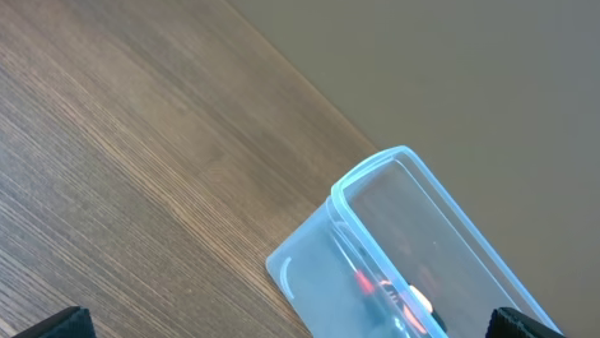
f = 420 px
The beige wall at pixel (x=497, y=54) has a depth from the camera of 0.537 m.
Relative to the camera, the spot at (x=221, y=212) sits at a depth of 0.330 m.
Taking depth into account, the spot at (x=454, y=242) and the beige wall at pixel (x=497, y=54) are 0.273 m apart.
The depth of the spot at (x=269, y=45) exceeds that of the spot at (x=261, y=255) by 0.275 m.
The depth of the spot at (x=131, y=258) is 0.254 m.
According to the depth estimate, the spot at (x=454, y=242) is 0.413 m from the camera.
